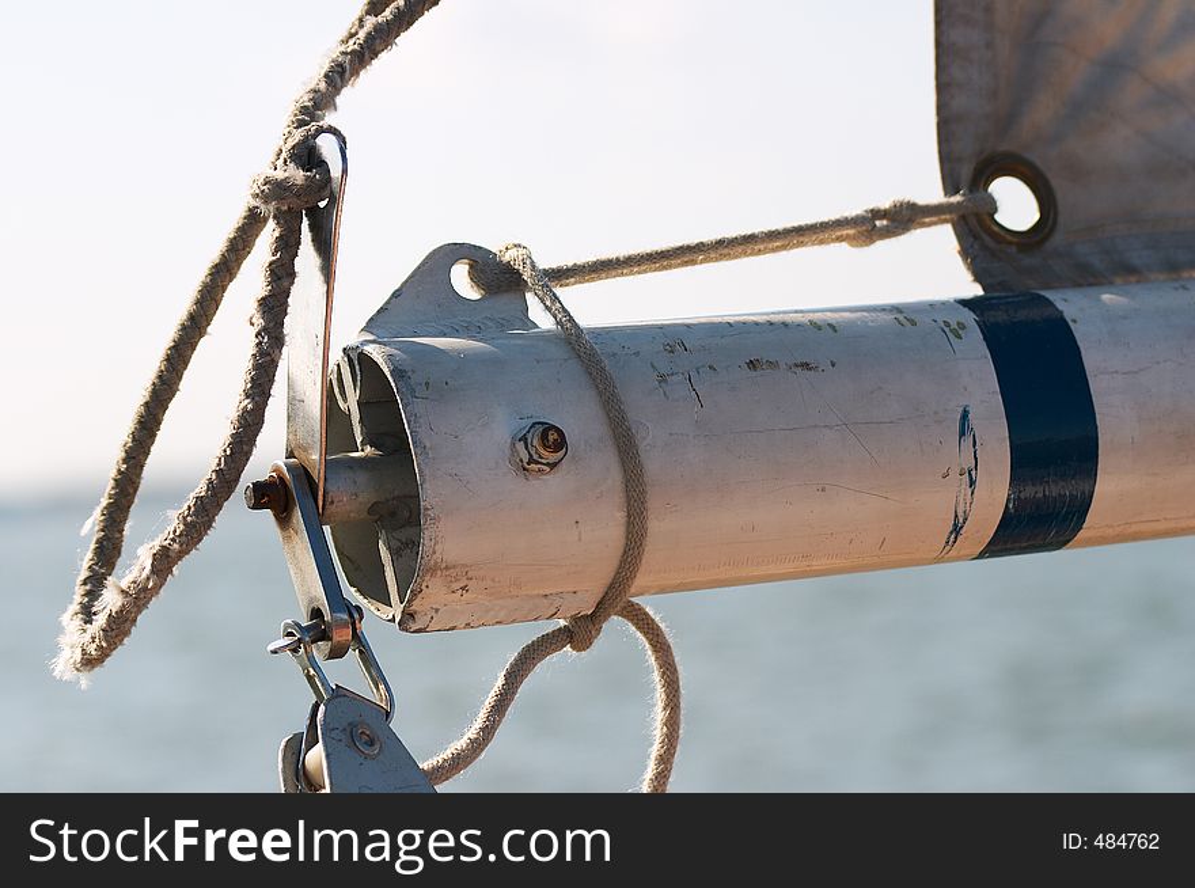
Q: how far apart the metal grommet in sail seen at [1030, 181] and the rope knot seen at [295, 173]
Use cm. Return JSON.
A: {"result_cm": 33.3}
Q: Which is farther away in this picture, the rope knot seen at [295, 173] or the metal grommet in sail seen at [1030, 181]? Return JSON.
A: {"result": "metal grommet in sail"}
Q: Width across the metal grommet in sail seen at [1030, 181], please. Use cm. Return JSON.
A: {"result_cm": 4.0}
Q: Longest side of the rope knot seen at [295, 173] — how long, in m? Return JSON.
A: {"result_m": 0.034}
